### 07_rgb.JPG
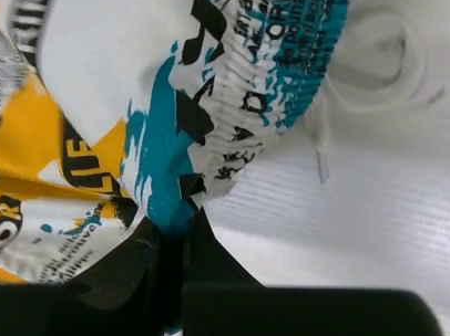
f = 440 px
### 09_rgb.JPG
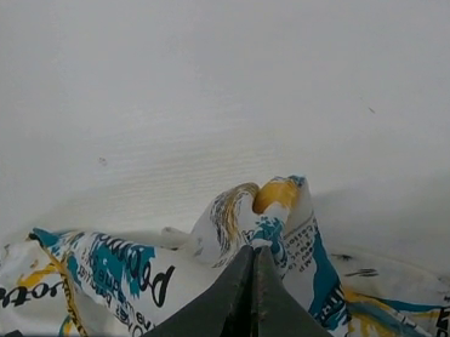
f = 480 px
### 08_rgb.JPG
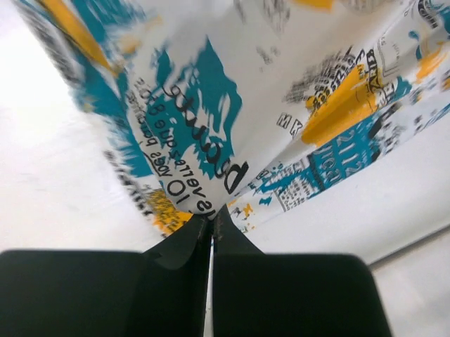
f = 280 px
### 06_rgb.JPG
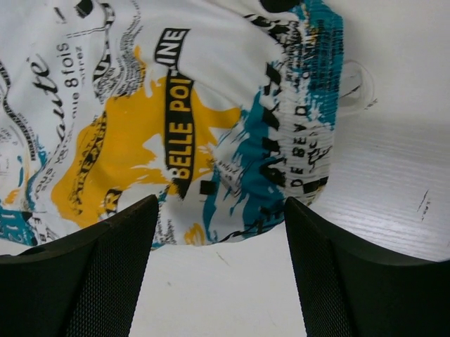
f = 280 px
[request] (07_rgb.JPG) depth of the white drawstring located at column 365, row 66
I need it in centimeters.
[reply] 16.8 centimeters
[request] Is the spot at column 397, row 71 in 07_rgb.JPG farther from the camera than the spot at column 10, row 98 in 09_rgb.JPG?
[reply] nope
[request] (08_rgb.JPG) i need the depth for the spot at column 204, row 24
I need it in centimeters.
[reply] 18.7 centimeters
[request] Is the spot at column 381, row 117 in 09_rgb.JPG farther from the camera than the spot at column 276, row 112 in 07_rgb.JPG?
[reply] yep
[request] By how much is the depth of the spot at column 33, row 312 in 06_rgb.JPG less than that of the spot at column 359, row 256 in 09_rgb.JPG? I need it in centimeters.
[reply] 27.7 centimeters
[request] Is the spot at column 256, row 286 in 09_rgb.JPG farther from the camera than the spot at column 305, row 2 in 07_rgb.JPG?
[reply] nope
